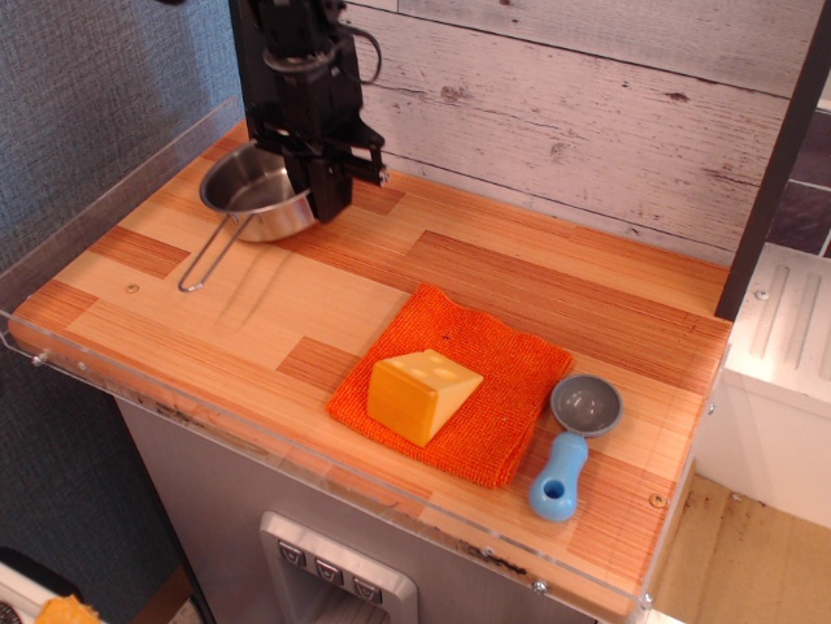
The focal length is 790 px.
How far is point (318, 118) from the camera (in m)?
0.459
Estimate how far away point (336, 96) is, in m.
0.466
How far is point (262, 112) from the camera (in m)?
0.488
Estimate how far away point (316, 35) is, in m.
0.428
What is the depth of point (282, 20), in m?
0.422
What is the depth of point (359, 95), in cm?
48.4
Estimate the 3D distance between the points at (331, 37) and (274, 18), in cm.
4.6
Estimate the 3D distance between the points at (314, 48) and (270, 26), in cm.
2.6
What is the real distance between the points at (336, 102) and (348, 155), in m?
0.032
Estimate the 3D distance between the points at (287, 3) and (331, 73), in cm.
5.0
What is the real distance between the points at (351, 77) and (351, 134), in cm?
3.7
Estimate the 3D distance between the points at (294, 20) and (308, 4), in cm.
1.2
